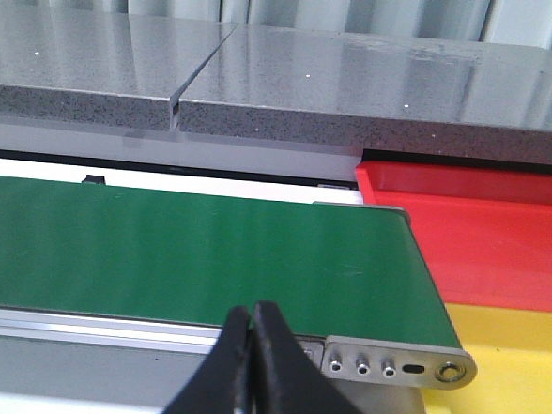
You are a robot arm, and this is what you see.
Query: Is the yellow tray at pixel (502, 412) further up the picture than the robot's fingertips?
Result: No.
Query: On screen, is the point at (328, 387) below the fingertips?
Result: Yes.
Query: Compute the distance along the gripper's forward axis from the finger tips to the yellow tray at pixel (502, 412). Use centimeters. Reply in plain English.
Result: Roughly 13.7 cm ahead of the tips.
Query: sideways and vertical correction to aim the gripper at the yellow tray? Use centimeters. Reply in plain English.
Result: The move is 15.7 cm right and 15.1 cm down.
